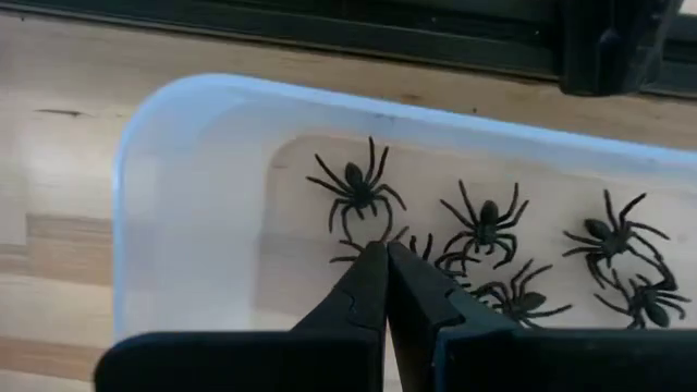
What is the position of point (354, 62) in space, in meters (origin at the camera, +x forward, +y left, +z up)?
(0.119, 0.000, 0.045)

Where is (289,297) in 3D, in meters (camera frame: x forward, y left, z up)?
(0.137, 0.026, -0.040)

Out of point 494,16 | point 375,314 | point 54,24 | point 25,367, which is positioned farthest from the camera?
point 25,367

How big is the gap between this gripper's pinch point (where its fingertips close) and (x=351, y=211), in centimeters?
2.6

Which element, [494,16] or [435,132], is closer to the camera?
[494,16]

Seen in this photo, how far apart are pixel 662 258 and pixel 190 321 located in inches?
6.83

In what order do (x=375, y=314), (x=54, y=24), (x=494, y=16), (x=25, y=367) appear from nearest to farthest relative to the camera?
(x=375, y=314) < (x=494, y=16) < (x=54, y=24) < (x=25, y=367)

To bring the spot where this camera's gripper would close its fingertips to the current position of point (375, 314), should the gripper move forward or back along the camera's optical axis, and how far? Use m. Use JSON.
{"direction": "back", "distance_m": 0.046}

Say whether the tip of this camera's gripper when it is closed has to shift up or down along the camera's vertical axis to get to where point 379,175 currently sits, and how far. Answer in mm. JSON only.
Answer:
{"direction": "up", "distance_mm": 26}

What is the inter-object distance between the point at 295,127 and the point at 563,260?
0.11 meters

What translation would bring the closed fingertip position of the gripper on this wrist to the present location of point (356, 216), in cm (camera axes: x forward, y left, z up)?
(2.0, 1.0, 1.1)

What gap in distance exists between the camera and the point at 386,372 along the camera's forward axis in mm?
137

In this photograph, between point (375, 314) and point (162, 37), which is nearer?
point (375, 314)

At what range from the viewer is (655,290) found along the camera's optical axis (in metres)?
0.12

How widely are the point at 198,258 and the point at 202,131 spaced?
4.7 cm

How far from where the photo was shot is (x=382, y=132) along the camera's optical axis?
12.3 cm

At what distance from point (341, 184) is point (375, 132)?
2.2cm

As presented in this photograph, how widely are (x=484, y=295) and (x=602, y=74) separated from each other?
0.08 m

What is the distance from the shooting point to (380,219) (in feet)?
0.42

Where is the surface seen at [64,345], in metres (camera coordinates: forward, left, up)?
(0.145, 0.121, -0.062)

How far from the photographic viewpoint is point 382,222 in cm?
12.9

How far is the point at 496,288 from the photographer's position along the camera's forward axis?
13.0 cm

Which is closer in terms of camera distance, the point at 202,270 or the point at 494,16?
the point at 494,16

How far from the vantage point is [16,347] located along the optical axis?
14.6 centimetres

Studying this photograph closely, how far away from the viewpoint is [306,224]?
13.1 centimetres

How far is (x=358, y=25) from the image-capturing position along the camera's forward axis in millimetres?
108

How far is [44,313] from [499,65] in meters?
0.20
